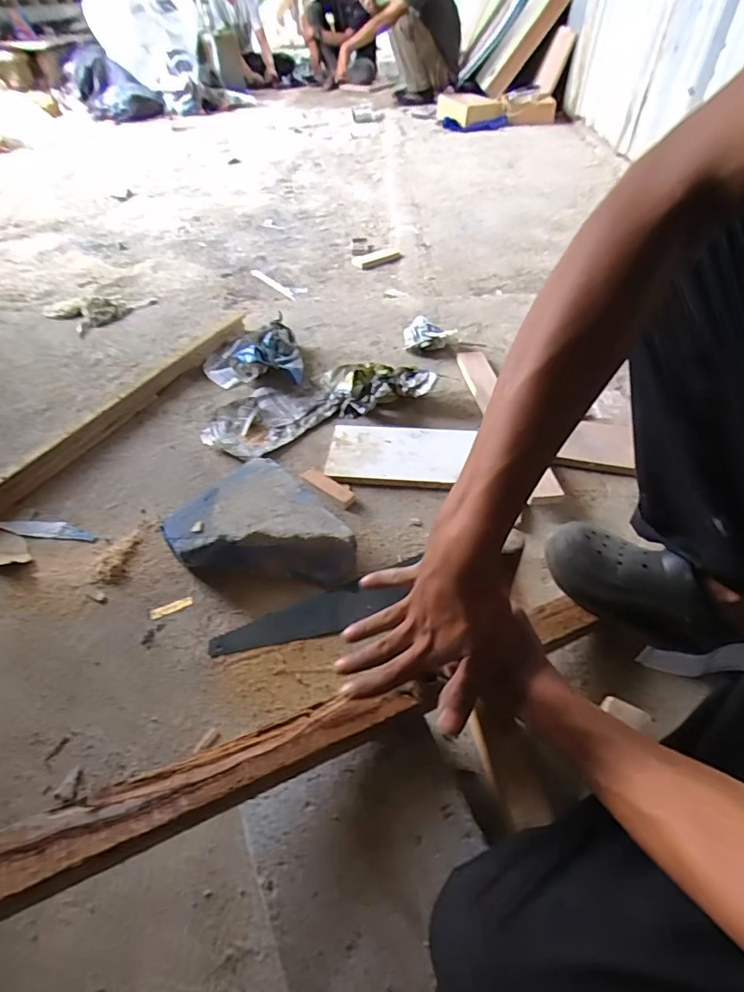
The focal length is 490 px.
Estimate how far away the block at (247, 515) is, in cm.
75.9
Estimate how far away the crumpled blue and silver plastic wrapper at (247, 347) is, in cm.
109.1
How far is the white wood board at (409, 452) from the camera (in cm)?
89.5
